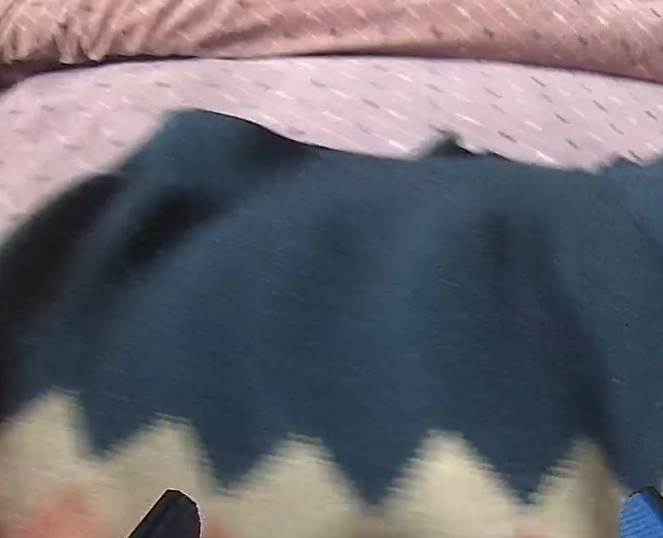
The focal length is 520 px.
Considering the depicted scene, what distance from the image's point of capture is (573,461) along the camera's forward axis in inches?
5.14

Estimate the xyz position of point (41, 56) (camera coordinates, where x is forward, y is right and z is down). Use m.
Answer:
(0.599, -0.411, -0.309)

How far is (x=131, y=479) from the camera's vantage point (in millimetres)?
138

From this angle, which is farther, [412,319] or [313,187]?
[313,187]

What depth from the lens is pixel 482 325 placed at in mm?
173

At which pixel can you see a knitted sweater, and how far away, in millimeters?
(406, 315), 181 millimeters

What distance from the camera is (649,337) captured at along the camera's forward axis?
16.9 centimetres

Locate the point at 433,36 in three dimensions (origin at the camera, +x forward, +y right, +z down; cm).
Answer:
(50.5, 9.9, -25.1)

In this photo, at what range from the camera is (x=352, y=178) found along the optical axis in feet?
0.869

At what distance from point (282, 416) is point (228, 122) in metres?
0.183

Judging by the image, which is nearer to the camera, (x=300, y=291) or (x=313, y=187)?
(x=300, y=291)

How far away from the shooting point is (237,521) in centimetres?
12.9

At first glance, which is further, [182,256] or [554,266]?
[182,256]

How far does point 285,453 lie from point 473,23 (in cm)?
49.7

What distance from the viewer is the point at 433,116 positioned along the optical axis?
15.56 inches

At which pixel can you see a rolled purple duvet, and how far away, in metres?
(321, 7), 0.511 metres

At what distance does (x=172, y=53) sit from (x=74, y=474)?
22.17 inches

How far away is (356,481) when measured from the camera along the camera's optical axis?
0.136 m

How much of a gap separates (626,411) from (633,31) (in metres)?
0.516
